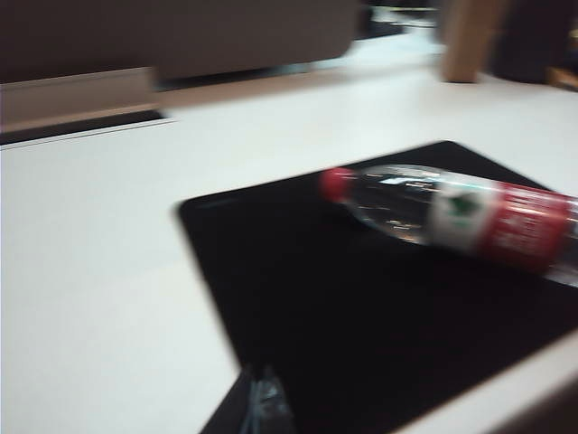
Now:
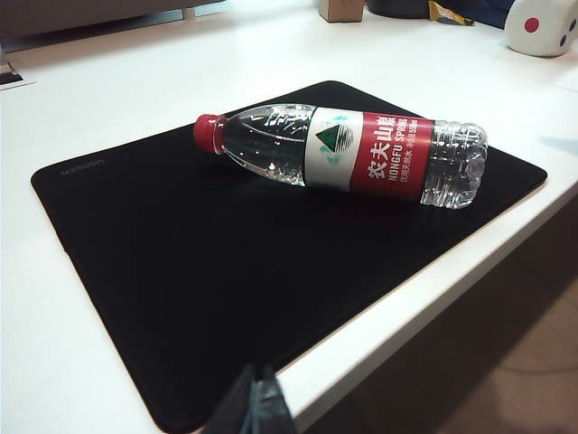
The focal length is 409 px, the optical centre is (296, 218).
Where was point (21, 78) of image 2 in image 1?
[165, 116]
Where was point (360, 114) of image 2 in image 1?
[489, 182]
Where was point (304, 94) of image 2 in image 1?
[421, 153]
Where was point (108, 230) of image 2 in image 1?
[241, 263]
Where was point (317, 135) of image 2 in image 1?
[443, 198]
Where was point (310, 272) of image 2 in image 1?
[428, 332]
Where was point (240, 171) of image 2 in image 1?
[359, 223]
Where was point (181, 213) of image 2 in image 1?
[304, 256]
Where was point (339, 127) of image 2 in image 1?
[467, 193]
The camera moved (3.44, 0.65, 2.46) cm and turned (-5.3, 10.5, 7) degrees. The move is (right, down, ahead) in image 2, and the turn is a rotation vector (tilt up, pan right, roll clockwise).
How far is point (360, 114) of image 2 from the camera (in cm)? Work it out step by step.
Same point in image 1: (489, 182)
Lens distortion: small
Without the rotation = (489, 182) rotated by (5.3, -10.5, -7) degrees = (398, 129)
Parallax in x = 398 - 360 = 38 px
Pixels from centre = 398 - 296 = 102 px
Depth = (focal length * move right - pixels from centre * move ahead) / parallax = (409 * 3.44 - 102 * 2.46) / 38 = (1406.96 - 250.92) / 38 = 1156.04 / 38 = 30.4 cm
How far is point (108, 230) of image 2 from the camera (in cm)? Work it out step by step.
Same point in image 1: (241, 263)
Lens distortion: small
Without the rotation = (241, 263) rotated by (5.3, -10.5, -7) degrees = (167, 237)
Parallax in x = 167 - 108 = 59 px
Pixels from centre = 167 - 296 = -129 px
Depth = (focal length * move right - pixels from centre * move ahead) / parallax = (409 * 3.44 - (-129) * 2.46) / 59 = (1406.96 - (-317.34)) / 59 = 1724.3 / 59 = 29.2 cm
